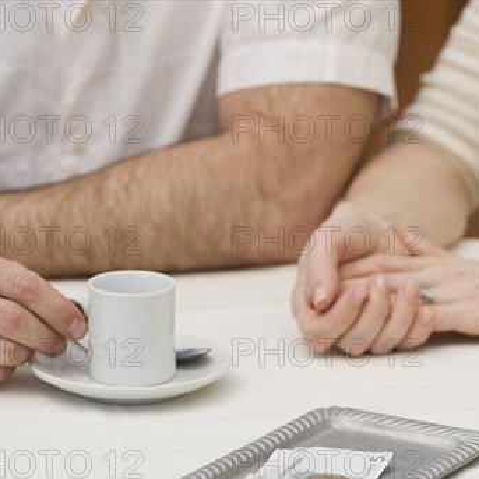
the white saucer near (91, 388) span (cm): 11.0
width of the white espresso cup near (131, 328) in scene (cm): 4.7
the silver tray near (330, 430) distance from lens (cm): 118.7
